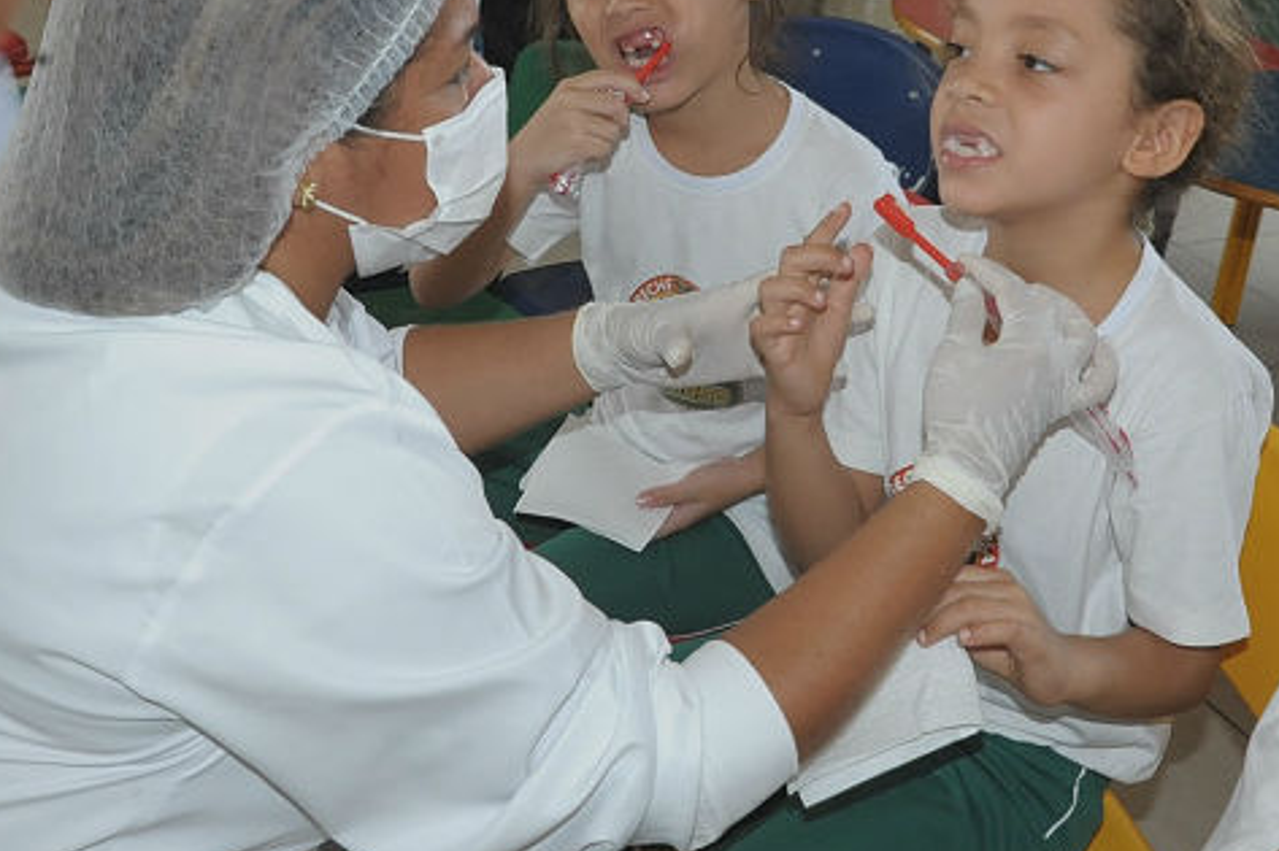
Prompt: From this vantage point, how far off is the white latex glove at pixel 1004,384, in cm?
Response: 121.4 cm

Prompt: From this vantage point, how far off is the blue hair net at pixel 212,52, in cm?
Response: 101.3 cm

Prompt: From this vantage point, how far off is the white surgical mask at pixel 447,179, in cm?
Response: 118.6 cm

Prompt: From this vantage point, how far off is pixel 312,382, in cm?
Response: 103.9 cm

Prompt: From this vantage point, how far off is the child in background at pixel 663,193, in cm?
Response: 162.7 cm

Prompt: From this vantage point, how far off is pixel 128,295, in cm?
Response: 103.5 cm

